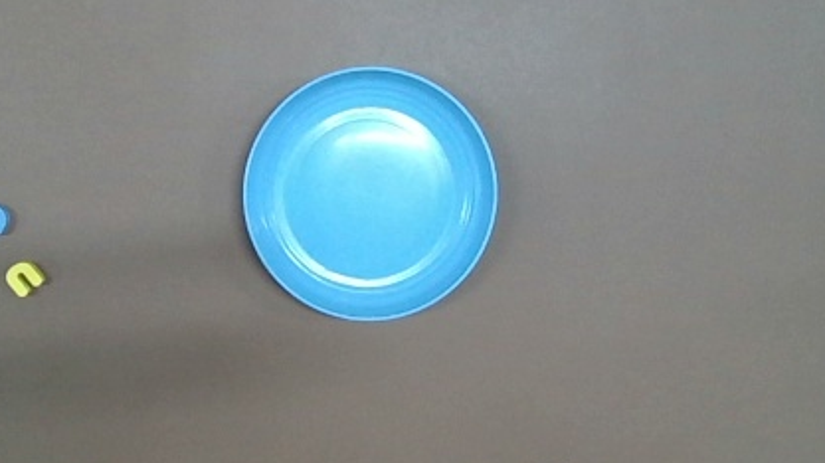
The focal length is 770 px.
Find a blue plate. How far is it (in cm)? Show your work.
Location: (370, 173)
Opposite edges: (244, 193), (497, 193)
Apparent span = 497 - 244 = 253 px
True span ~ 19.7 cm
Depth = focal length * true span / apparent span = 770 * 19.7 / 253 = 60.0 cm
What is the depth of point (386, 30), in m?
0.607
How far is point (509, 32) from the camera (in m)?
0.612
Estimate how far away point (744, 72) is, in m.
0.626
